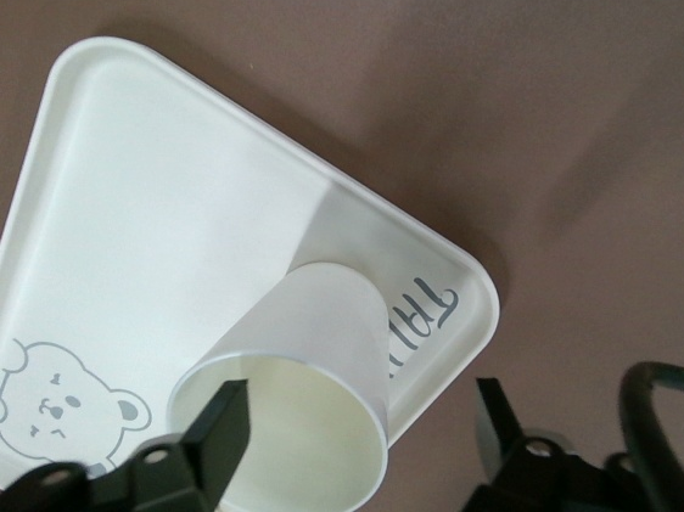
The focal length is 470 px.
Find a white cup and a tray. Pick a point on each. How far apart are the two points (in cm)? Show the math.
White cup: at (309, 348), depth: about 15.0 cm
Tray: at (166, 207), depth: about 22.3 cm
Gap in the image plane: about 9.4 cm
Depth gap = 22.3 - 15.0 = 7.3 cm
Straight-line distance = sqrt(gap in the image plane^2 + depth gap^2) = sqrt(9.4^2 + 7.3^2) = 11.9 cm
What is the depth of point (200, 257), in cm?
23.2
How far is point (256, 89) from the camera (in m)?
0.200
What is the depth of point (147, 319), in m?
0.252
